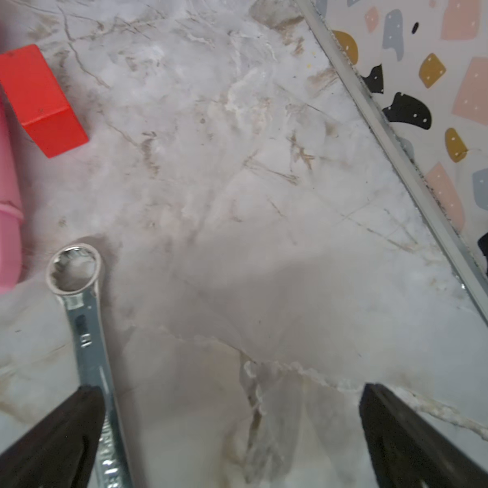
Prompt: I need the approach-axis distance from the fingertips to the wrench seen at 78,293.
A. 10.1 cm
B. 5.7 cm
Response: B

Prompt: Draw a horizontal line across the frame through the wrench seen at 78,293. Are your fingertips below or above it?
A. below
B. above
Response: A

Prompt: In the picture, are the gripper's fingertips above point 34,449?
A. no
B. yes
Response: B

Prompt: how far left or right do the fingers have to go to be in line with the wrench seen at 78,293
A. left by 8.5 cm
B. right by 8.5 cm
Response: A

